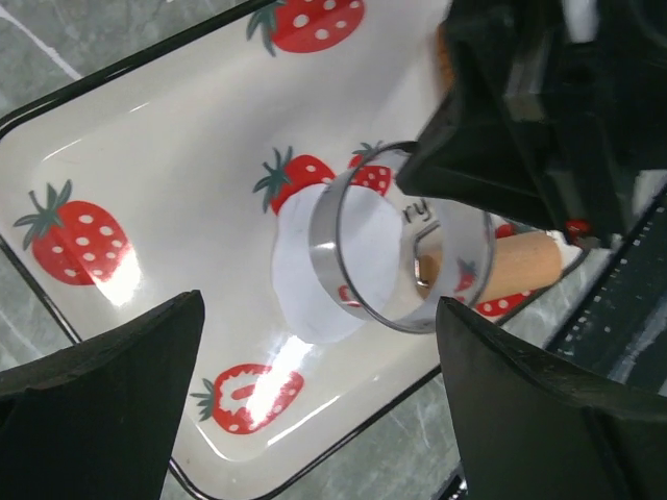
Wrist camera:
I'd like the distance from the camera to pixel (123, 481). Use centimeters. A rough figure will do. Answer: 9 centimetres
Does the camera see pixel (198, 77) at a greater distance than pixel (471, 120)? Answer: yes
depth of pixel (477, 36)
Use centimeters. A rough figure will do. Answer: 11 centimetres
